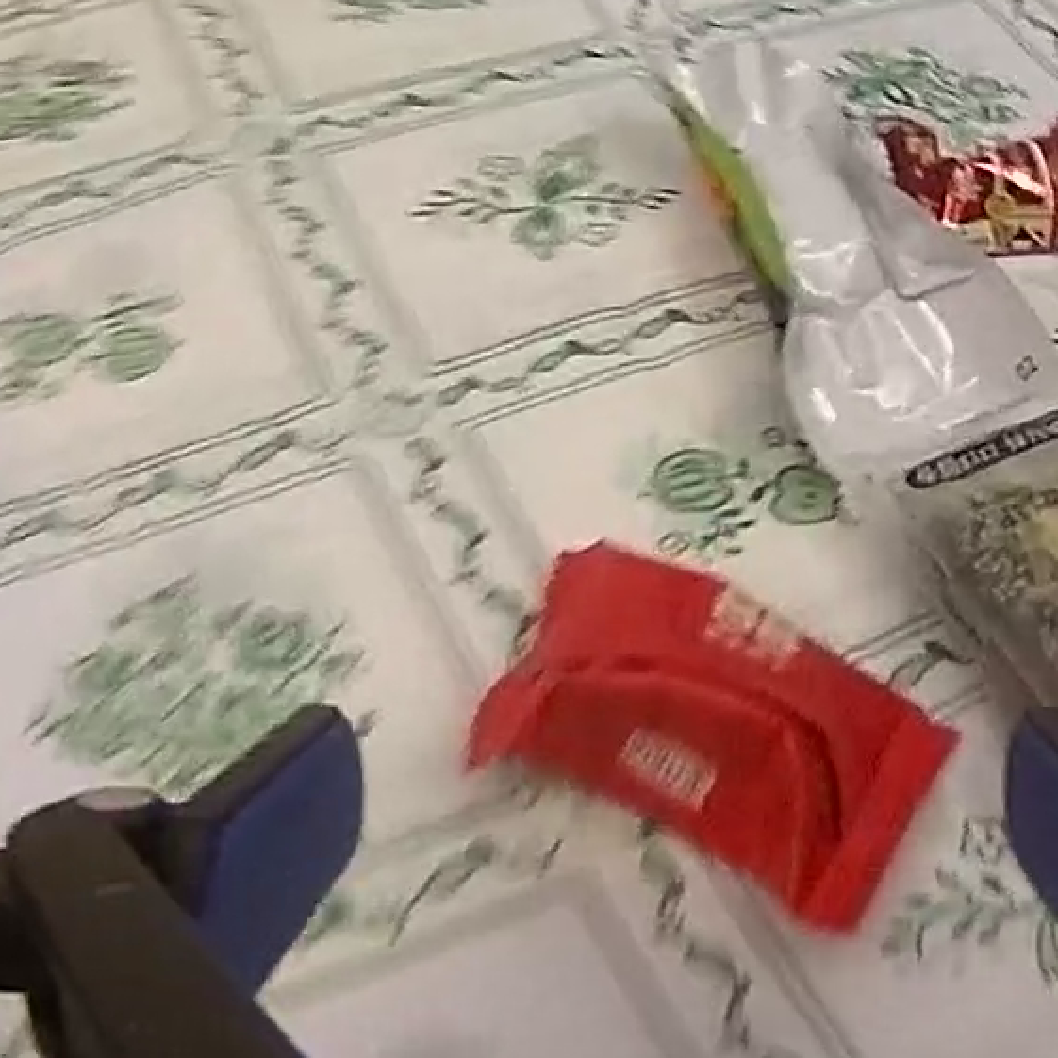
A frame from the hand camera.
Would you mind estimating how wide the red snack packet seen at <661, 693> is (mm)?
33 mm
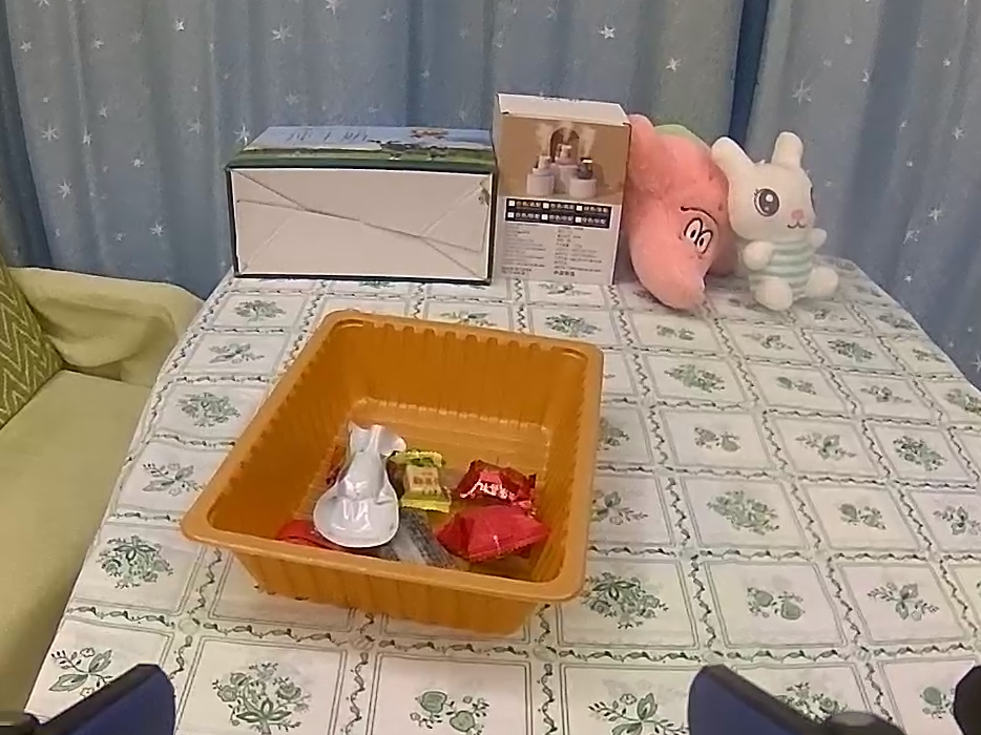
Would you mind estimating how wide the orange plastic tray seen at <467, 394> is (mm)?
213 mm
